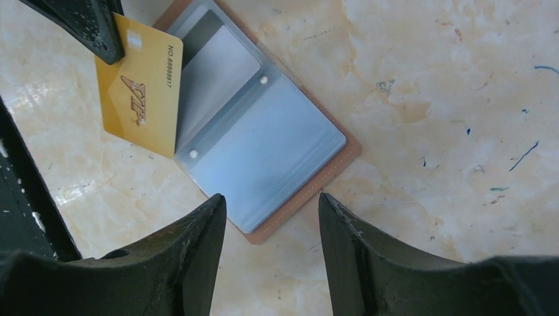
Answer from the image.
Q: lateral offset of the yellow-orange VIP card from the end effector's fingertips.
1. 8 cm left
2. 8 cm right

1

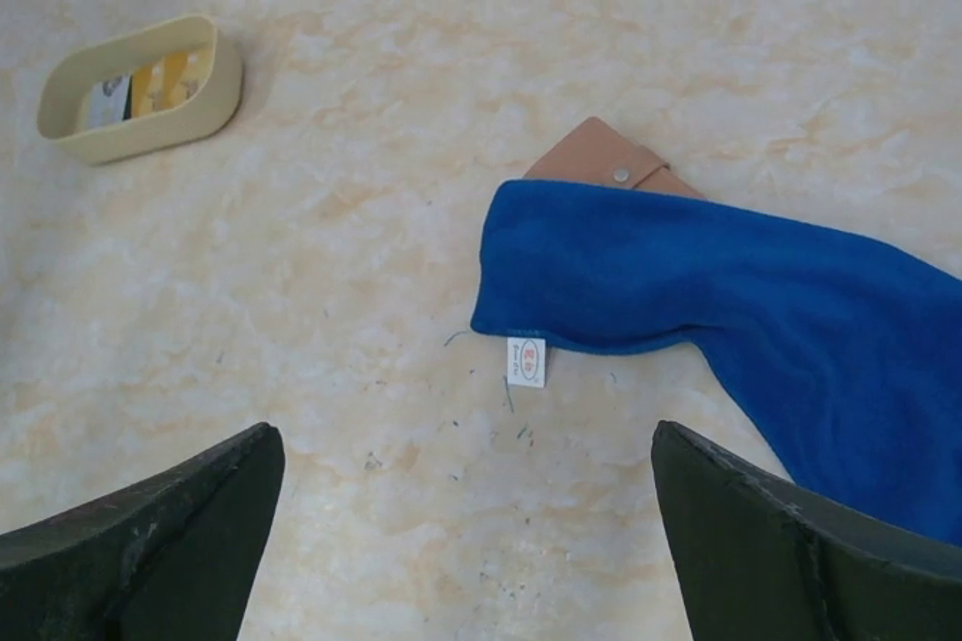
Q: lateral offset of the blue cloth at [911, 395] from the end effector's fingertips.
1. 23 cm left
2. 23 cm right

2

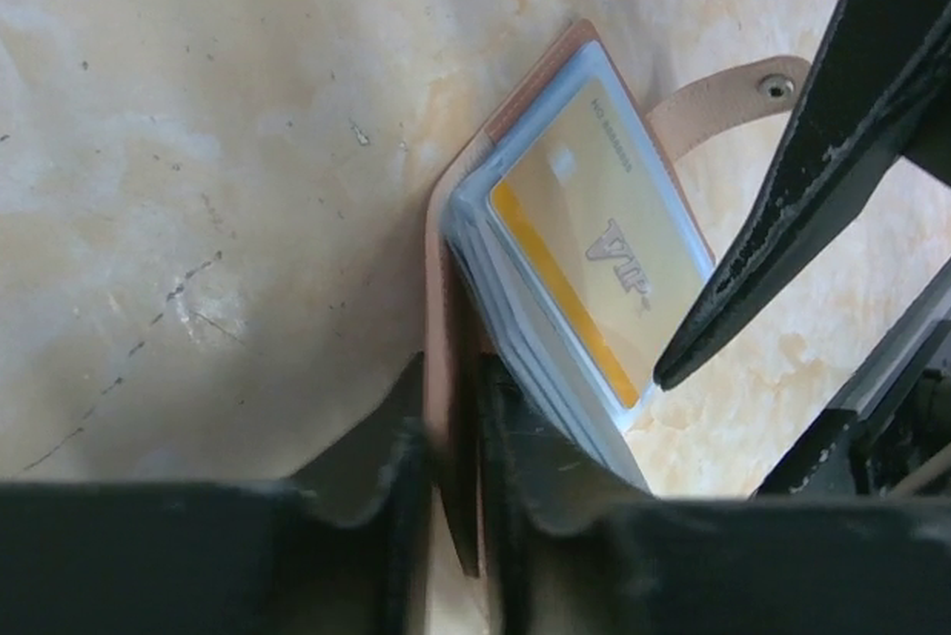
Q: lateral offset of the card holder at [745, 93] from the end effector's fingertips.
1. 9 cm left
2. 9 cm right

2

